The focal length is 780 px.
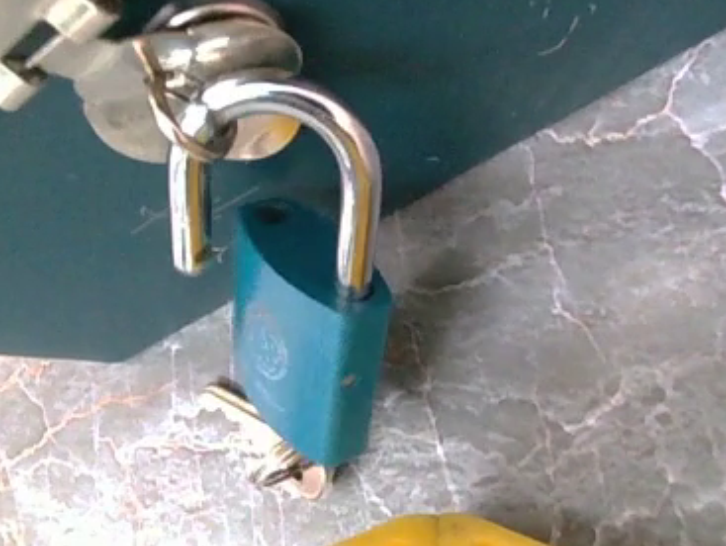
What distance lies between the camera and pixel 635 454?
0.084 meters

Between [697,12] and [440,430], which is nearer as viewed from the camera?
[697,12]

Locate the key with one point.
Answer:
(273, 444)

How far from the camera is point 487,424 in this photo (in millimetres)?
97

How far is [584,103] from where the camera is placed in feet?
0.308

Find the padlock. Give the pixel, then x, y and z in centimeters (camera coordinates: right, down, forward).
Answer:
[305, 349], at (-0.6, 0.9, 8.9)

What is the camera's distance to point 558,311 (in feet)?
0.305

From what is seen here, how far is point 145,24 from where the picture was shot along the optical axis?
0.068 metres

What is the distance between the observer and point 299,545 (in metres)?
0.114

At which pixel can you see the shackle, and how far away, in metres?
(363, 186), 0.077 metres

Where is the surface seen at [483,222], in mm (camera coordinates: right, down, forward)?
(16, -7, 102)

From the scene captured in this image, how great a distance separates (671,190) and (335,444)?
0.050 m

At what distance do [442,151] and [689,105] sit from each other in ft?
0.100

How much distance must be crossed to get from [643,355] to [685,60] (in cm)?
3.5

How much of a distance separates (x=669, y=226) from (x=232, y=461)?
0.078 m

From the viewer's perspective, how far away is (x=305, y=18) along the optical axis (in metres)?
0.072

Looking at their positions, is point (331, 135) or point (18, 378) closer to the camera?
point (331, 135)

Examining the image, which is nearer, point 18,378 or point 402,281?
point 402,281

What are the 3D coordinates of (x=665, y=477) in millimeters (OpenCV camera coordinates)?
(33, 22, 82)

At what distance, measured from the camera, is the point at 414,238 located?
0.109m
